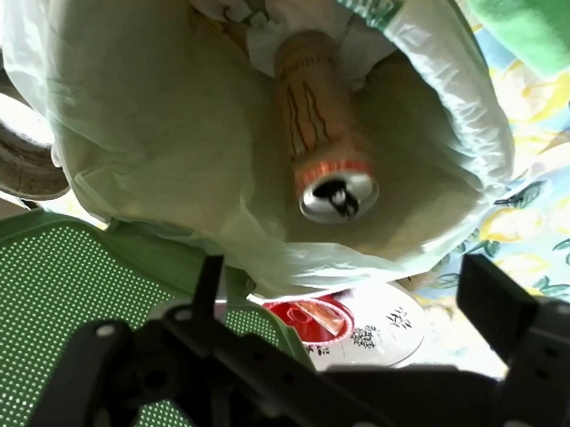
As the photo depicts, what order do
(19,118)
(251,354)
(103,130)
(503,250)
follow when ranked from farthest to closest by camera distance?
(503,250), (19,118), (103,130), (251,354)

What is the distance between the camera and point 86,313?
0.245 meters

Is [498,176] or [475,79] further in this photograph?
[498,176]

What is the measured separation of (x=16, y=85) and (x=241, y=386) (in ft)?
0.758

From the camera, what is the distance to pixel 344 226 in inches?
12.34

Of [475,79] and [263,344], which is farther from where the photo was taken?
[475,79]

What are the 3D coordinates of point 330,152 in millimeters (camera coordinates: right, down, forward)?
(32, -44, 315)

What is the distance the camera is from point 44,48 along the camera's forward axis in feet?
0.716

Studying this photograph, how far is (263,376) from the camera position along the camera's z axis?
0.277 feet

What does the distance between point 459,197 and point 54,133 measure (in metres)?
0.251

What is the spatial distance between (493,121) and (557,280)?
50.3 cm

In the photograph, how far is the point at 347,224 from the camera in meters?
0.316

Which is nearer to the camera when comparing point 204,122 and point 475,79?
point 475,79

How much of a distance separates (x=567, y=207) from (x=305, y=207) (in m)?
0.397

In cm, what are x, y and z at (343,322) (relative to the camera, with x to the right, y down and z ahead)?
(9.4, 17.8, 71.1)

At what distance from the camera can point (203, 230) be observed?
11.56 inches

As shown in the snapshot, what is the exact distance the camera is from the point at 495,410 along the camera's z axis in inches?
2.97

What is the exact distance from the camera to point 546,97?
17.32 inches

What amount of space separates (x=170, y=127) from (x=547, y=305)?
0.833 ft

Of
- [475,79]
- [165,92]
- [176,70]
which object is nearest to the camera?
[475,79]

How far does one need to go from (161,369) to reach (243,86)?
1.021 feet

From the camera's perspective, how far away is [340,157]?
310 mm

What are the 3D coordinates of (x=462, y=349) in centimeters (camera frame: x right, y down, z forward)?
(31.9, 24.6, 80.3)
